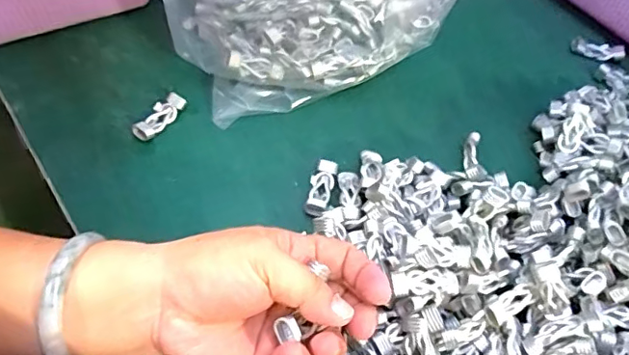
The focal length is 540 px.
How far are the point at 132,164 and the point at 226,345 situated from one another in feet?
0.602

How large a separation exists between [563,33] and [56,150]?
0.454 meters

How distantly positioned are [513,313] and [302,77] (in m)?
0.225

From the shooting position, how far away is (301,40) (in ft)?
1.364

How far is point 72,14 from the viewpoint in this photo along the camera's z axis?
1.416 feet

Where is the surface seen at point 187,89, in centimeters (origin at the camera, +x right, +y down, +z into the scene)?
(-10.0, -6.9, 42.7)

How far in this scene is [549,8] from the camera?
0.535m

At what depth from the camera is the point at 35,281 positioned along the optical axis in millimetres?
261

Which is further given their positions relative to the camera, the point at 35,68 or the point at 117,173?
the point at 35,68

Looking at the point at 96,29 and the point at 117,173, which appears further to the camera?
the point at 96,29

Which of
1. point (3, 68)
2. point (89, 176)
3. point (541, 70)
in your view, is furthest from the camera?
point (541, 70)

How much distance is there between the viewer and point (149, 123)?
403 mm

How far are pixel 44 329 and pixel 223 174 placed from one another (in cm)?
17.4

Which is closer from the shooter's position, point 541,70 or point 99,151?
point 99,151

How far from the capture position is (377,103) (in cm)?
44.3

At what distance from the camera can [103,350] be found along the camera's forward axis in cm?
26.1

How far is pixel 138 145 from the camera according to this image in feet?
1.309

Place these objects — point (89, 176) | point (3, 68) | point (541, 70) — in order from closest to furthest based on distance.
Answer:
point (89, 176) < point (3, 68) < point (541, 70)

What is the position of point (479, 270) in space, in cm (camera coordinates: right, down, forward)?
(10.0, 5.6, 32.6)

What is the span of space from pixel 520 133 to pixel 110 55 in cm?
33.8

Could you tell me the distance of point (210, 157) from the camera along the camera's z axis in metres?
0.402

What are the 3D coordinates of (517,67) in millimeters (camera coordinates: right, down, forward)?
(181, -98, 482)
